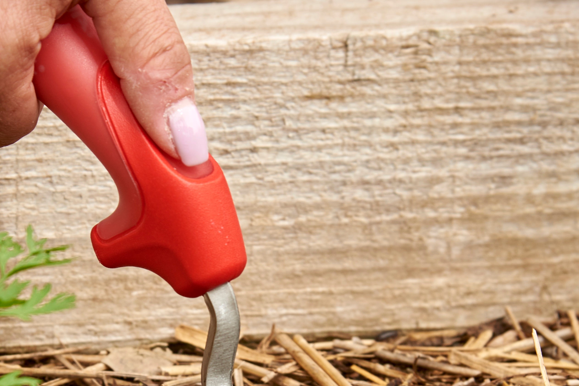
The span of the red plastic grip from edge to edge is 1.6 inches.
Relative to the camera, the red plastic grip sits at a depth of 16.3 inches.
